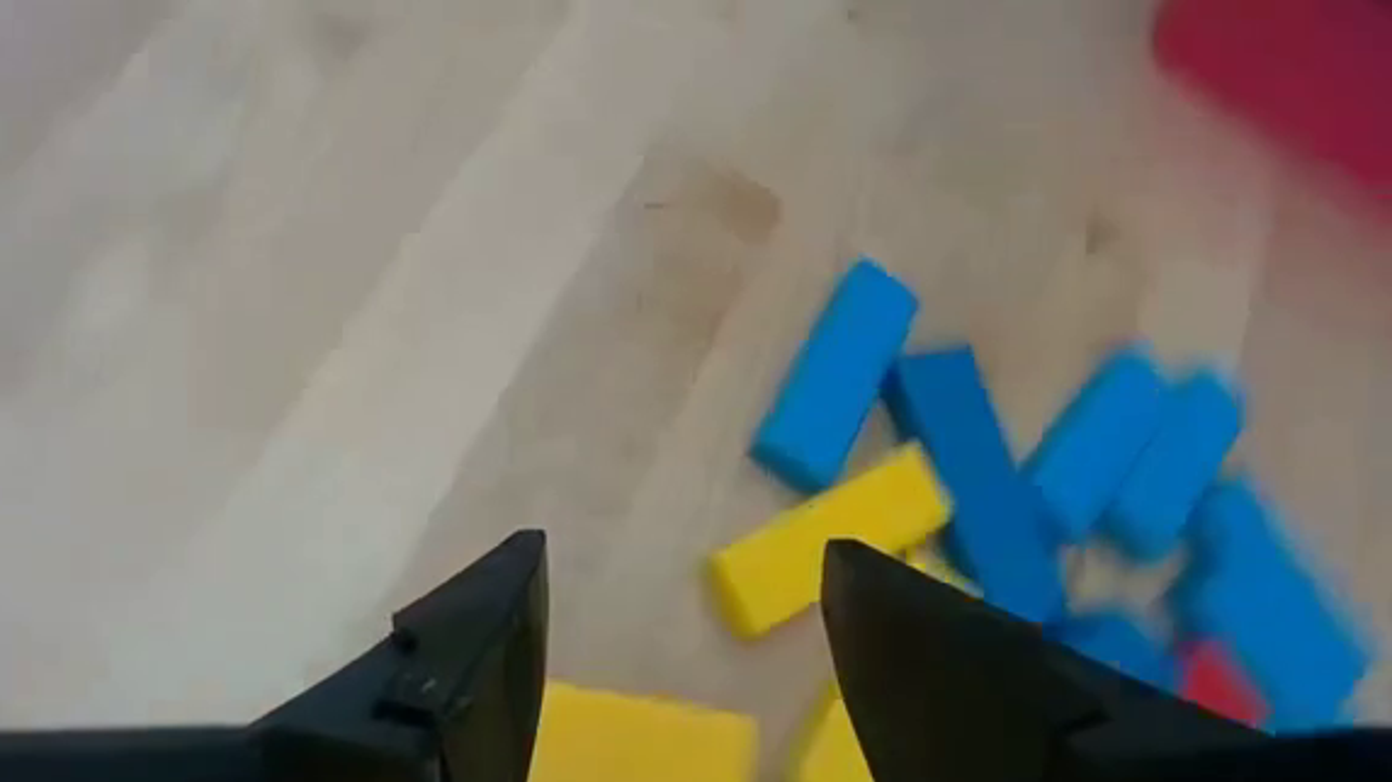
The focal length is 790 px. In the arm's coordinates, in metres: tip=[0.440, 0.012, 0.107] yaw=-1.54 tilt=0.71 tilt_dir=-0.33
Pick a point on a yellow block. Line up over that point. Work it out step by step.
Yellow block: pixel (630, 766)
Spot straight below the gripper: (542, 638)
Gap right in the picture ≈ 0.016 m
Gap up in the picture ≈ -0.031 m
Picture right, in the arm's axes = (cos(yaw), sin(yaw)) = (cos(-1.54), sin(-1.54)) = (0.031, -1.000)
Picture up, in the arm's axes = (-sin(yaw), cos(yaw)) = (1.000, 0.031)
Move = gap right * picture right + gap up * picture up = 0.016 * (0.031, -1.000) + (-0.031) * (1.000, 0.031) = (-0.031, -0.017) m
Goal = tip + move = (0.440, 0.012) + (-0.031, -0.017) = (0.409, -0.005) m
Length of the move = sqrt((-0.031)^2 + (-0.017)^2) = 0.035 m
Already lined up (within 0.02 m)? 0.035 >= 0.02, so no
